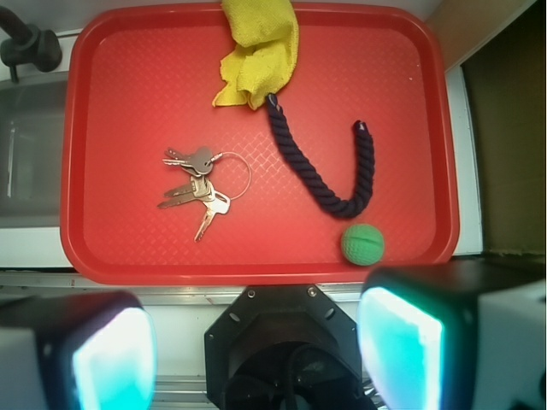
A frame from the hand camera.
The distance from the camera to the point at (285, 216) is 0.284 m.
In the real scene, the point at (429, 40) and the point at (104, 177) are separated by 0.377 m, point to point.
The point at (285, 216) lies at a distance from the point at (126, 94) of about 0.212 m.
The point at (251, 115) appears at a camera distance of 0.293 m.
From the lens, the point at (197, 185) is about 0.283 m away.
